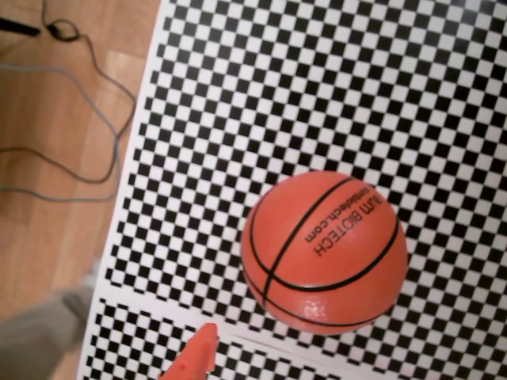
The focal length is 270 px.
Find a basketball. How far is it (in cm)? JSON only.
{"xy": [325, 247], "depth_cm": 8.0}
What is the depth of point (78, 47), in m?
0.66
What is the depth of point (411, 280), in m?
0.14
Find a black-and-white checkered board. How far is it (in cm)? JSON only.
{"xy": [381, 91], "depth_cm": 13.1}
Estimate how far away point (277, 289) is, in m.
0.09
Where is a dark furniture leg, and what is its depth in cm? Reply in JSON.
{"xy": [8, 25], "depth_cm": 62.0}
